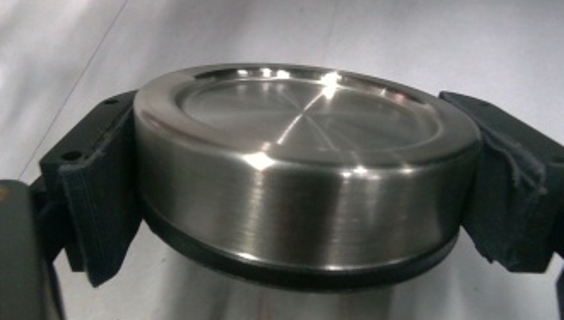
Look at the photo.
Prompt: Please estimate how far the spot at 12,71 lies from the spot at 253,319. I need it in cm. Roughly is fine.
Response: 14 cm.

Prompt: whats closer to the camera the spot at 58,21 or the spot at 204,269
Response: The spot at 204,269.

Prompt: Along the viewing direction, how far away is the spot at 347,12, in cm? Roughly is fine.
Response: 15 cm.

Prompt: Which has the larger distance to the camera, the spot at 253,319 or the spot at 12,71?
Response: The spot at 12,71.

